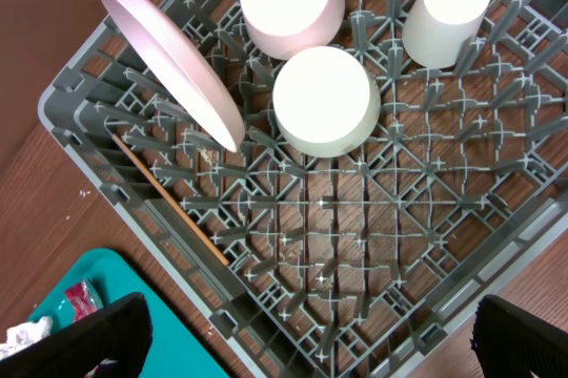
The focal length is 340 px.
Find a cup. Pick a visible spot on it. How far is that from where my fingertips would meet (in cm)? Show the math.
Where the fingertips would meet: at (310, 312), depth: about 9.5 cm
Cup: at (446, 26), depth: about 30.8 cm
Ahead = object depth - fingertip depth = 30.8 - 9.5 = 21.3 cm
Right of the fingertips: about 12.3 cm
Down from the fingertips: about -18.1 cm
Straight-line distance = sqrt(ahead^2 + right^2 + down^2) = sqrt(21.3^2 + 12.3^2 + (-18.1)^2) = 30.5 cm
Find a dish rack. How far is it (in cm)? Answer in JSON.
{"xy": [399, 242], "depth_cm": 40.4}
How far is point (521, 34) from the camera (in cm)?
37.8
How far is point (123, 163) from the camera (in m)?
0.456
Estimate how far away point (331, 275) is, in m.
0.410
